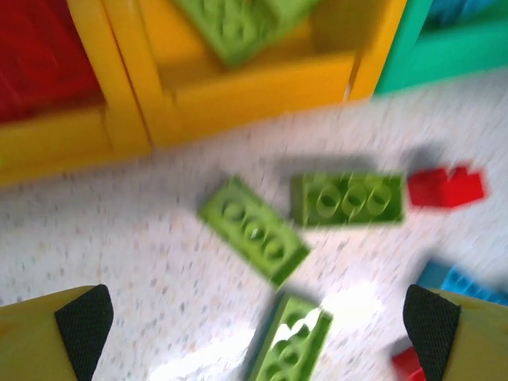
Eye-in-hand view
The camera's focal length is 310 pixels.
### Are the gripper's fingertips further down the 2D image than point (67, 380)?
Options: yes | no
no

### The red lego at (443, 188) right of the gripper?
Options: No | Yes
Yes

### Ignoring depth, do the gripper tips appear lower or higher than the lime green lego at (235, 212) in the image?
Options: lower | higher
lower

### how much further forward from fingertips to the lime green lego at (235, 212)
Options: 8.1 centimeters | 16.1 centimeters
8.1 centimeters

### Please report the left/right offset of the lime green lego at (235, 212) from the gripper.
Left 1.3 centimeters

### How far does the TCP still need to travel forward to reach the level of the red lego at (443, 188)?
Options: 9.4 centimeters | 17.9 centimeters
9.4 centimeters

